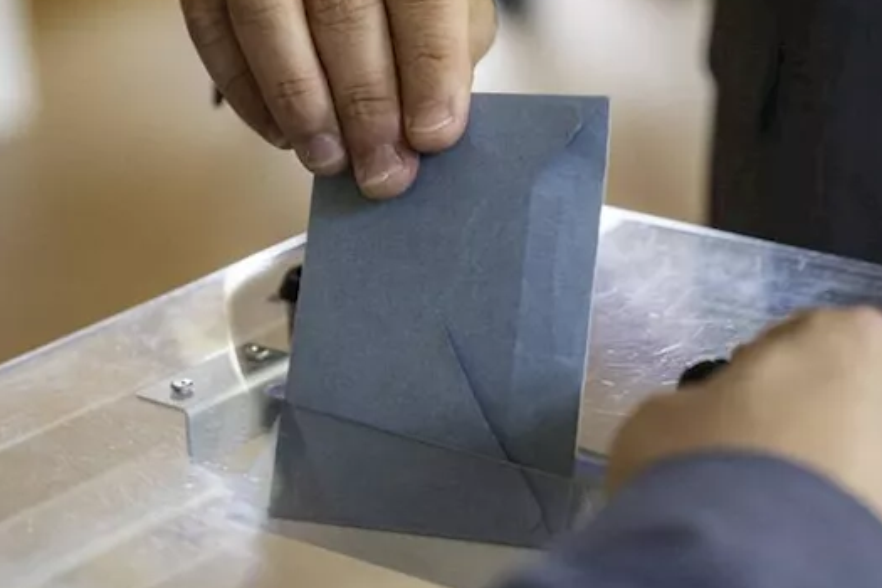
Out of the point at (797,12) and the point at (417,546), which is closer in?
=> The point at (417,546)
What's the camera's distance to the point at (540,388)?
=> 1.23m
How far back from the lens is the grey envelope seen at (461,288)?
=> 1.25m
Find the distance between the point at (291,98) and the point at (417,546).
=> 0.19m
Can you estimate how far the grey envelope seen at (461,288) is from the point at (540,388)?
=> 0.05m
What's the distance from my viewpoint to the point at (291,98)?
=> 1.29m
